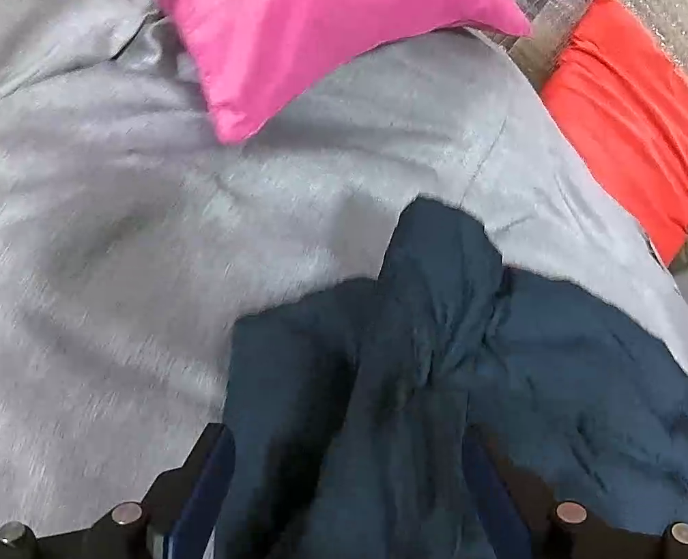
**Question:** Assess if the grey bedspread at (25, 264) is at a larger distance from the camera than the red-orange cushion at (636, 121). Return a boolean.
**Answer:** False

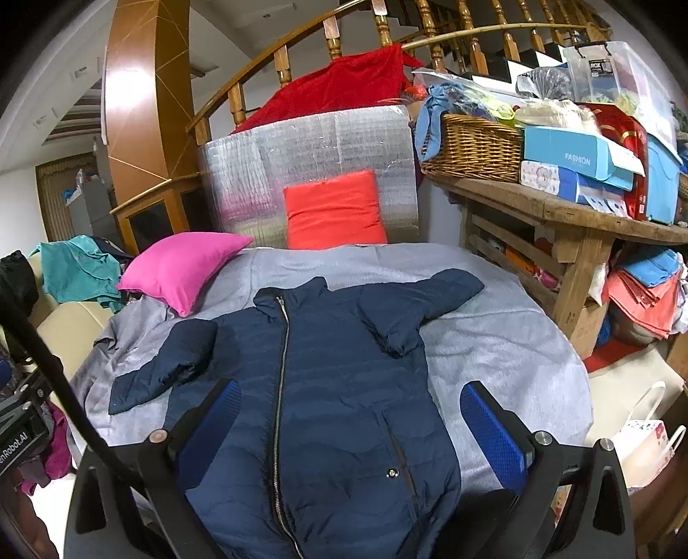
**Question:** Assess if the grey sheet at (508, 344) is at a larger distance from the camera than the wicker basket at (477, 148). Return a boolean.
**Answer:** False

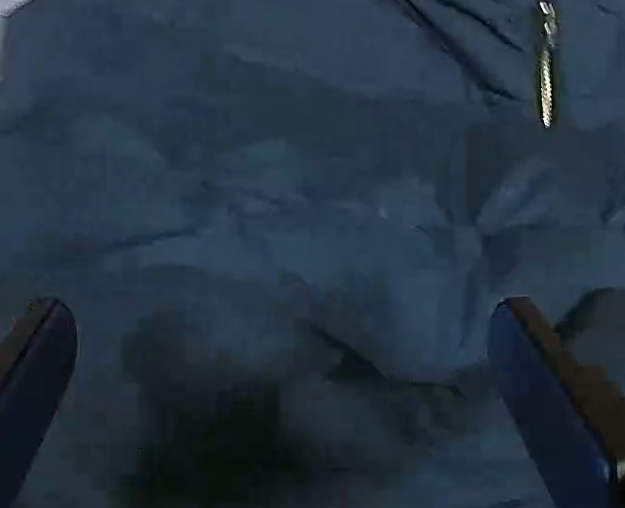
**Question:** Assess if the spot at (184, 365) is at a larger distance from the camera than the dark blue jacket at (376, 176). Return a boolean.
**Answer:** False

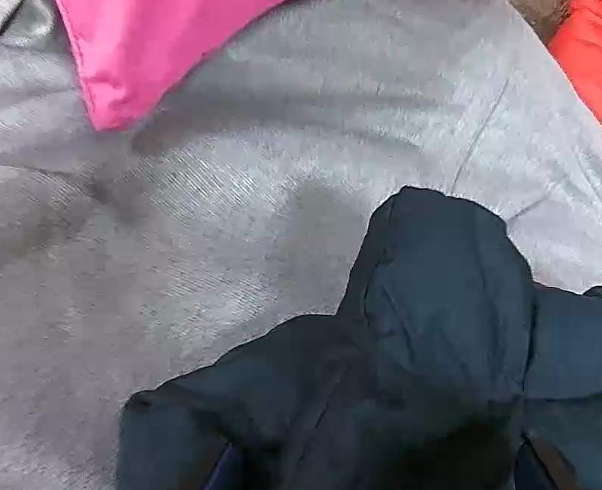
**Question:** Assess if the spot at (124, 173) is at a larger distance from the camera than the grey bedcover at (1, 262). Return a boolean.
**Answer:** True

